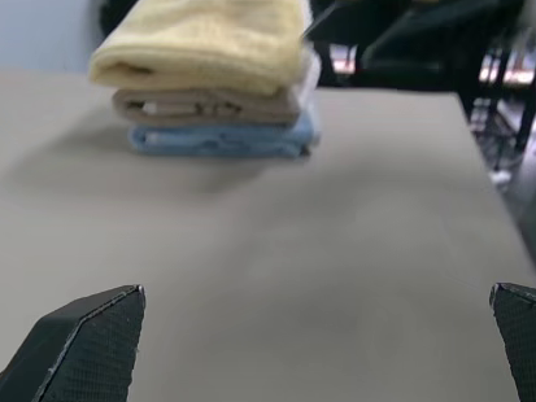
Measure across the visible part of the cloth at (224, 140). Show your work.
Physical size ≈ 16.3 cm
Edges: (137, 149), (320, 131)
Size in pixels = √((320 − 137)² + (149 − 131)²) = 184 px
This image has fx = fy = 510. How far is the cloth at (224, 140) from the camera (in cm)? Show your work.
Distance from the camera = focal length × physical size ÷ size in pixels = 510 × 16.3 ÷ 184 = 45.2 cm
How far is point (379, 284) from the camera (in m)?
0.294
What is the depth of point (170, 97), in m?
0.428
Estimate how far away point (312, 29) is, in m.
0.330
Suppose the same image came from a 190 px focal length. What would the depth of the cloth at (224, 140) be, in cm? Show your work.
Distance from the camera = focal length × physical size ÷ size in pixels = 190 × 16.3 ÷ 184 = 16.8 cm
